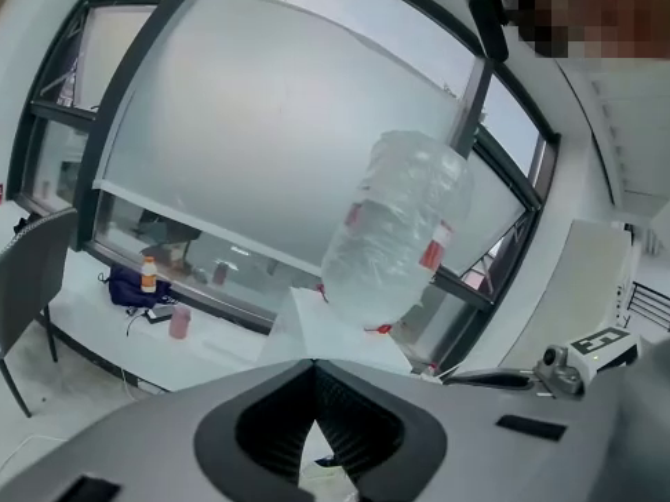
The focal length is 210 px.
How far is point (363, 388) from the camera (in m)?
0.072
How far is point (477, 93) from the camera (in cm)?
83.3
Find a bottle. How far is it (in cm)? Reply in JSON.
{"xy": [397, 228], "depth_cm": 38.8}
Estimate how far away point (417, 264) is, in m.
0.402
